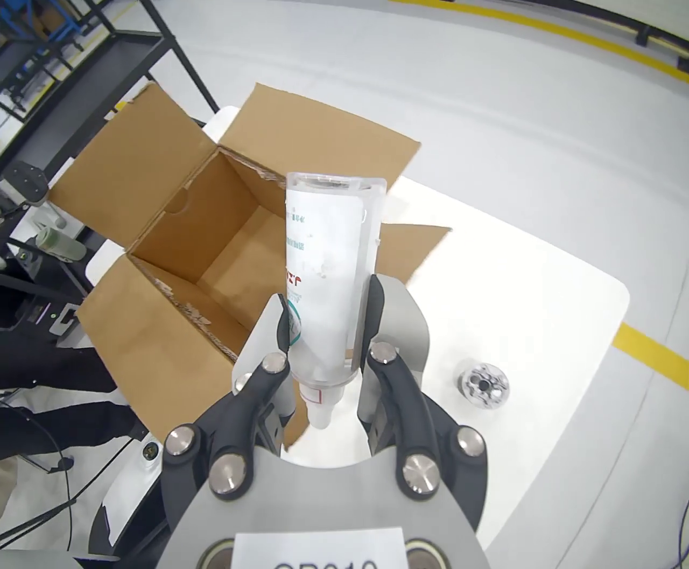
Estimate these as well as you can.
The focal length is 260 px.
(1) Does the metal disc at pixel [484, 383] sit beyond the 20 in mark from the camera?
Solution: no
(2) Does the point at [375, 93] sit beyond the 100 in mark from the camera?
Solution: no
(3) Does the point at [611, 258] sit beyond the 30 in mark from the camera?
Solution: yes
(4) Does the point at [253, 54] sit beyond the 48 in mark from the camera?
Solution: yes
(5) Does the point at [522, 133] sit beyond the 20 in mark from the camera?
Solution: yes
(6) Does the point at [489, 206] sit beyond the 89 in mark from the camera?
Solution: no
